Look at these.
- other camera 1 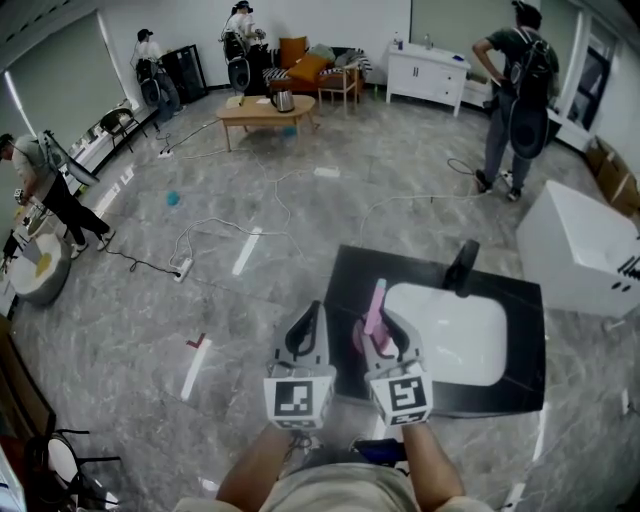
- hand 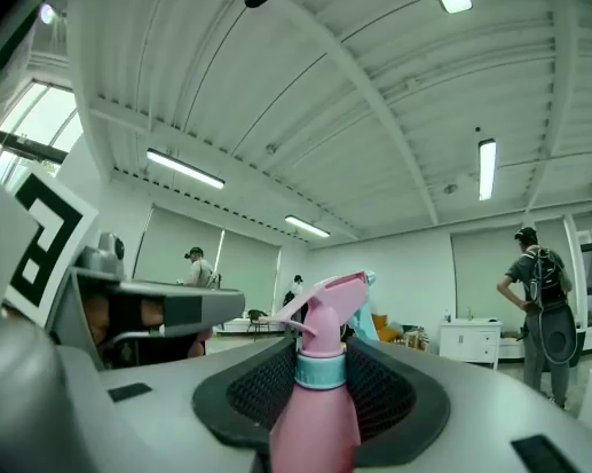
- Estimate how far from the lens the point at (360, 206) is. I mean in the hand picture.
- about 318 centimeters
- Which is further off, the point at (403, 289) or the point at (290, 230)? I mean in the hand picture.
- the point at (290, 230)
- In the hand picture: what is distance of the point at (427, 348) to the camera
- about 236 centimeters
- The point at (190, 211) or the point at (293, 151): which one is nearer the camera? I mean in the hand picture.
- the point at (293, 151)
